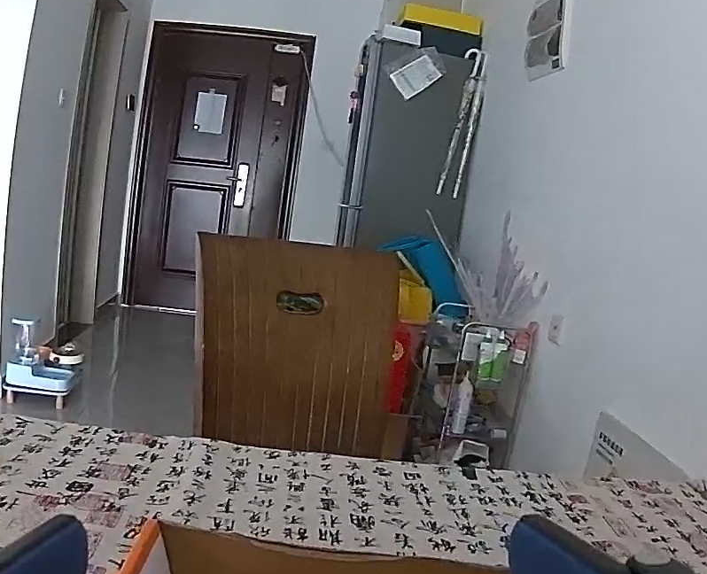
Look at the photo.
Depth comparison of pixel [4, 81] and pixel [98, 377]: the farther is pixel [98, 377].
Pixel [98, 377] and pixel [420, 383] are 1.61 m apart.
From where the picture was taken, pixel [420, 383] is about 2.19 m away.
The z-distance from the camera to pixel [39, 77] is 2.55 m.
From where the picture was taken, pixel [121, 363] is about 3.24 m away.
Straight-line distance, pixel [491, 275] to pixel [121, 363]: 1.89 m.
The actual distance between pixel [41, 146] and pixel [4, 81] is close to 0.44 m.
The distance between the lens and pixel [491, 275] is 2.62 m.
